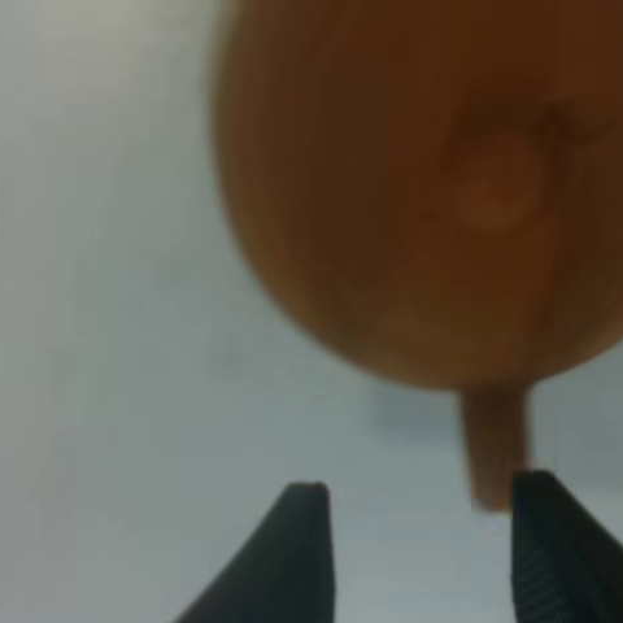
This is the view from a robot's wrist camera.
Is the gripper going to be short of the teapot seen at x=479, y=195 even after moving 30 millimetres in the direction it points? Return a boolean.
true
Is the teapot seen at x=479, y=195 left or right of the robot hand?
right
